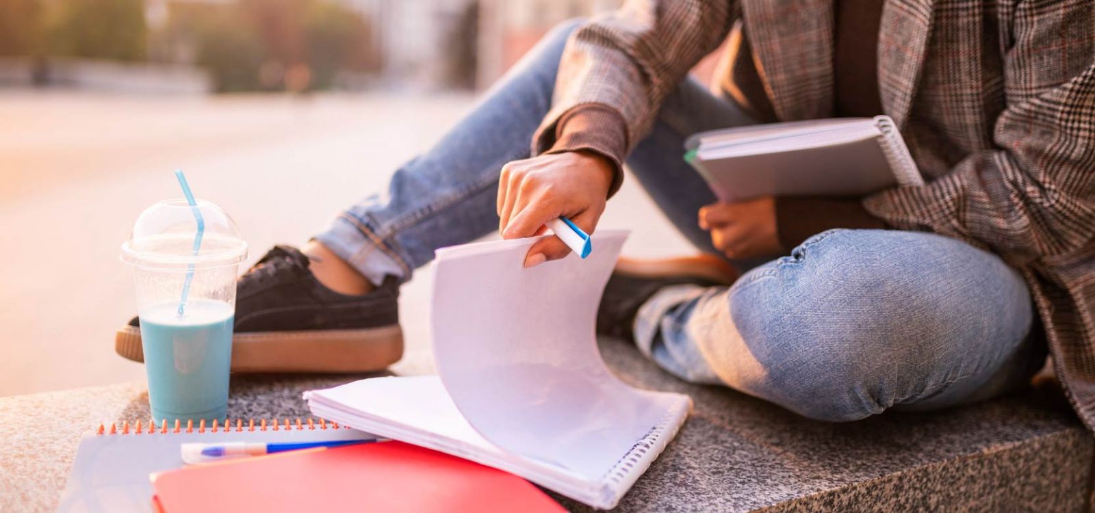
Q: What is the longest dimension of the blue pen seen at column 253, row 447, in centimeters? Just the number.
A: 15.9
Q: To pick up the curled paper page seen at column 539, row 356, how wide is it across, in centimeters? Just the number.
A: 19.6
Q: open gripper how much for the black sneaker seen at column 300, row 323, in centimeters? Just the number.
A: 11.7
